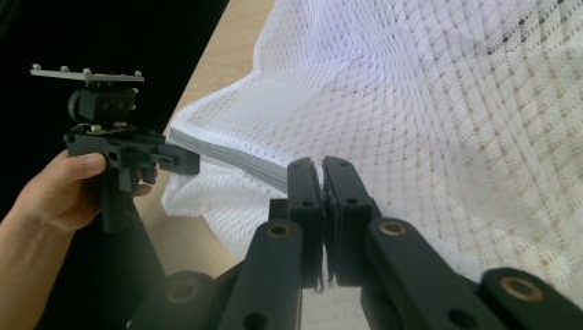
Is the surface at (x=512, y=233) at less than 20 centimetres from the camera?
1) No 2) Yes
2

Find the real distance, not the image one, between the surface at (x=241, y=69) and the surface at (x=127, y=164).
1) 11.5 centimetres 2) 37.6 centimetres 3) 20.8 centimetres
3

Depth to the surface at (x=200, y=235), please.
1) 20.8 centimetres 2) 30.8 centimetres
2

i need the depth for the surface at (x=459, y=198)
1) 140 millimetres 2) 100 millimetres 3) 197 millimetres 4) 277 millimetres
1

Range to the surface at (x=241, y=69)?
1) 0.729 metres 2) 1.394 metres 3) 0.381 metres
3

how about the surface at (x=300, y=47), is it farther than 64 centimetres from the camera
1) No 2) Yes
1

